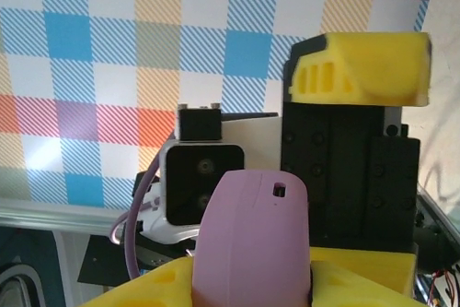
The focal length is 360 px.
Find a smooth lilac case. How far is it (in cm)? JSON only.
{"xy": [252, 259], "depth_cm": 7.7}
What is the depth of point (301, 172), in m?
0.181
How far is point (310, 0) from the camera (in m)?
0.658
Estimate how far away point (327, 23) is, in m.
0.673
